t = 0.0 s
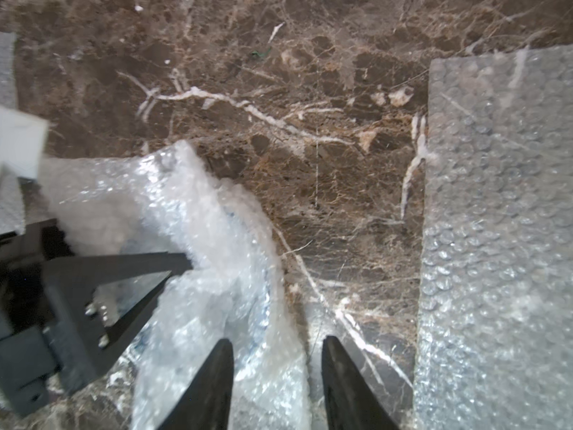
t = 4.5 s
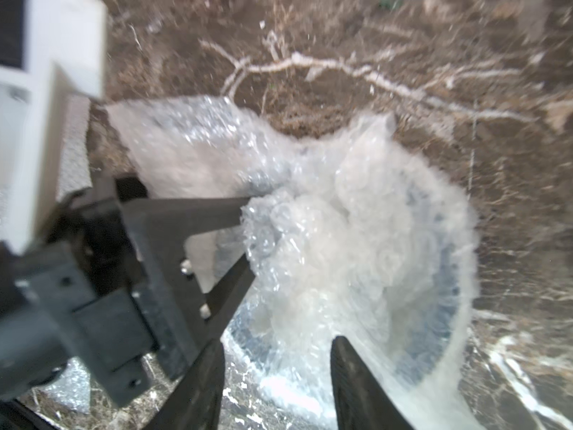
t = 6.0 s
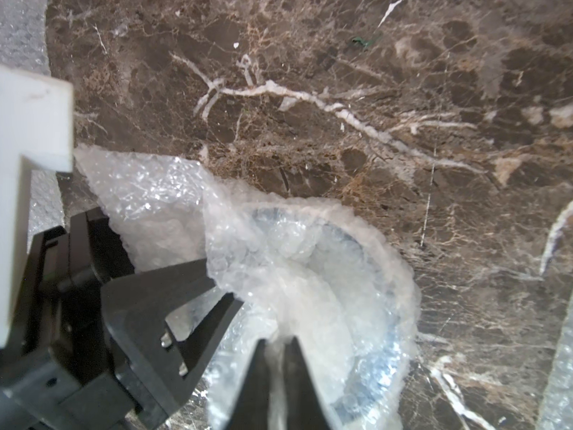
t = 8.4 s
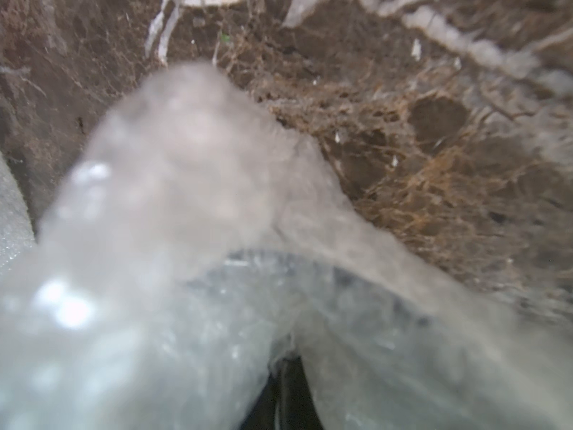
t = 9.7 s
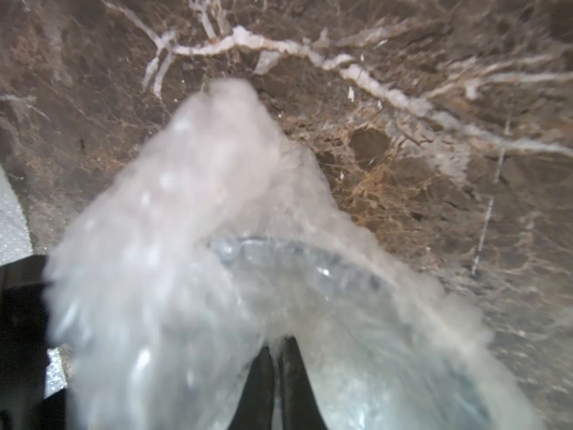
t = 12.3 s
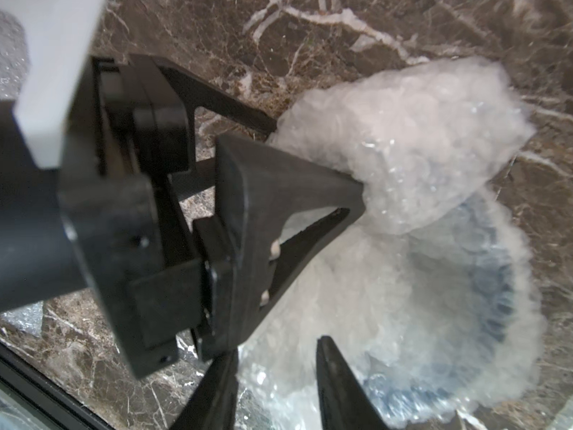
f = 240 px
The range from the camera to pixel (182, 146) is 7.2 cm.
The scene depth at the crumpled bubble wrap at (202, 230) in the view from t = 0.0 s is 16.3 cm.
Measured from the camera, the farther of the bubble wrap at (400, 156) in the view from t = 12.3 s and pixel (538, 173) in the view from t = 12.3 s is pixel (538, 173) in the view from t = 12.3 s.
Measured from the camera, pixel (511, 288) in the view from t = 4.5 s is 14.3 cm away.
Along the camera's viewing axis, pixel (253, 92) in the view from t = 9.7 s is 11.6 cm out.
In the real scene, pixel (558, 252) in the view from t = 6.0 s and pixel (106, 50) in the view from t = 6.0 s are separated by 34.9 cm, point to point.
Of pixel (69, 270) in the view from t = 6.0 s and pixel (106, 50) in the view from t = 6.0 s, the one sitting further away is pixel (106, 50) in the view from t = 6.0 s.
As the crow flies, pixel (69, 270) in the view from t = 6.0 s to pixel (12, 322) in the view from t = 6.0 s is 2.4 cm.
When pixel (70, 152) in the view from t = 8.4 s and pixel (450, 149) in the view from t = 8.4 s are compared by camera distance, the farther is pixel (70, 152) in the view from t = 8.4 s.
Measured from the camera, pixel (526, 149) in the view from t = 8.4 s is 7.5 cm away.
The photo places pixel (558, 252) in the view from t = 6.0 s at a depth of 14.4 cm.
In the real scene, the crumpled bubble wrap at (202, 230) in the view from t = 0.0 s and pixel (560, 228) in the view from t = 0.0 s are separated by 23.5 cm, point to point.
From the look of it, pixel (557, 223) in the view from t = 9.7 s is 9.5 cm from the camera.
